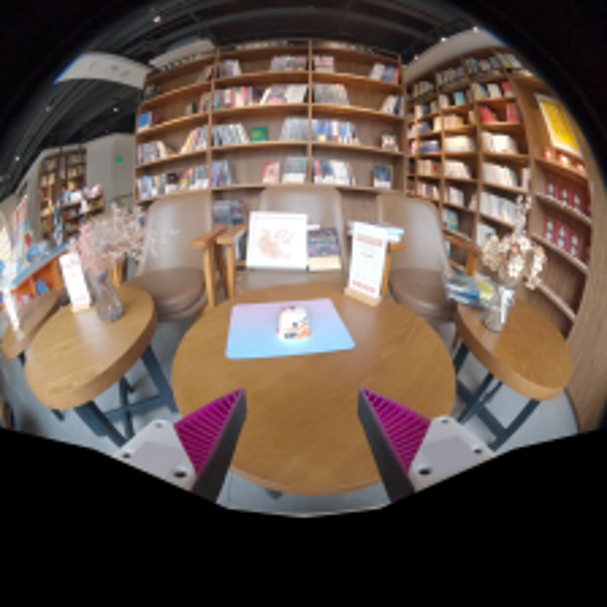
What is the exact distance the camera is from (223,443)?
0.316 ft

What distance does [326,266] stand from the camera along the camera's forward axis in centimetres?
110.1

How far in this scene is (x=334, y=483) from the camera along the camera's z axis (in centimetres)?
23.6

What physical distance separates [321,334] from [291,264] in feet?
2.132

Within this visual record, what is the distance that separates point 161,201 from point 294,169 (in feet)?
3.683

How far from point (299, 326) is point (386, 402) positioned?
368 mm

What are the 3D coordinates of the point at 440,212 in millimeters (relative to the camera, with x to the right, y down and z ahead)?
(1837, -1210, 2642)

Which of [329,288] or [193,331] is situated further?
[329,288]

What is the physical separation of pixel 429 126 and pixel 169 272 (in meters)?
3.882

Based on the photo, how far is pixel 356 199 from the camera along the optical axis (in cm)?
214.7

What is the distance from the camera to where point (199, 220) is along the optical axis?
1.131 metres

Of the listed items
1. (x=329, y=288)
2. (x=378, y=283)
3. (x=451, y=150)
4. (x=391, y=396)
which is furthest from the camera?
(x=451, y=150)

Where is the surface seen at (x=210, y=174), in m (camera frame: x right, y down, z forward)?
(-0.802, -1.093, 1.701)

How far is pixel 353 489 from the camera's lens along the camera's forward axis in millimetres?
240

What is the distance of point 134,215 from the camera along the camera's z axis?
1.495ft

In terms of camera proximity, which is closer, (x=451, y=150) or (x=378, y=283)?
(x=378, y=283)

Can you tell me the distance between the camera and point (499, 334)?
1.650ft

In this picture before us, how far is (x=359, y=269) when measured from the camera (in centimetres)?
64.7

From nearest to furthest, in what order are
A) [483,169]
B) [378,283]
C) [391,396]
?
1. [391,396]
2. [378,283]
3. [483,169]

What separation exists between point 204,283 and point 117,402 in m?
0.762

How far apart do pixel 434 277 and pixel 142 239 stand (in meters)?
1.251

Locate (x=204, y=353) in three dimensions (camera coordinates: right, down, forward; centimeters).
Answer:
(-20.2, 10.4, 44.7)
